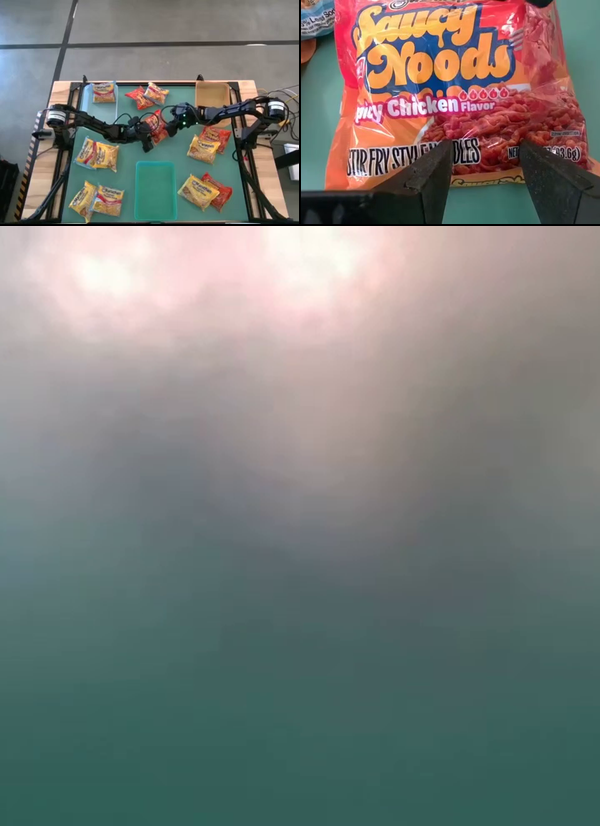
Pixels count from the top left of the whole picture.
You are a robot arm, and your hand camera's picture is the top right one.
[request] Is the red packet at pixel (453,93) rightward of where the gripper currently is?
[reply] No.
